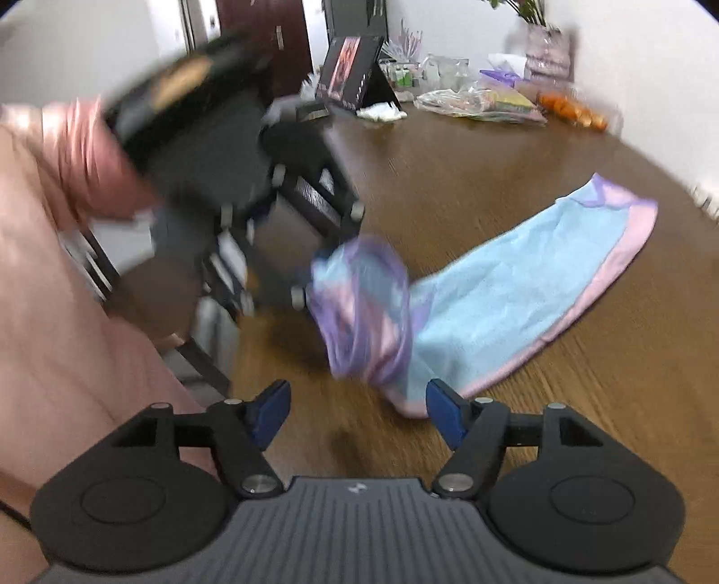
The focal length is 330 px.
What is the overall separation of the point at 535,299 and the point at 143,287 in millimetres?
890

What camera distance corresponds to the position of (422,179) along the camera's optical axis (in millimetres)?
404

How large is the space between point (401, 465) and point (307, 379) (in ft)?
0.28

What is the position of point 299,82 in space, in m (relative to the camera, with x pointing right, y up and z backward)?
(-0.746, 2.668, -3.326)

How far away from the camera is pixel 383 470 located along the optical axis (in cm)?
17.6

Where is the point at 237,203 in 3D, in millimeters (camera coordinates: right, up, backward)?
(-71, 59, -178)

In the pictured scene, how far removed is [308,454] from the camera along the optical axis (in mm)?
186

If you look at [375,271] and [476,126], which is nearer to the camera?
[375,271]

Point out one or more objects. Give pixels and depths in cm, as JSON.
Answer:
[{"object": "garment", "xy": [516, 287], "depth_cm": 23.7}, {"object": "stand", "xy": [351, 72], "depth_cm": 62.4}]

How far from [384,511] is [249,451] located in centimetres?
3.6

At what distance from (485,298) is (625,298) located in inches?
5.97

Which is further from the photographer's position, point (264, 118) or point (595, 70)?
point (595, 70)

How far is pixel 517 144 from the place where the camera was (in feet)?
1.57

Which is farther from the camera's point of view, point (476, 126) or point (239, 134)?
point (476, 126)

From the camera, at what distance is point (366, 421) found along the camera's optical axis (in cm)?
19.8

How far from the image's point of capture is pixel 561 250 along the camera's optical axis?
26.6cm

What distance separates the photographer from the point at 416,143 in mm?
493

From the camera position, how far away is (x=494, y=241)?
28.1cm
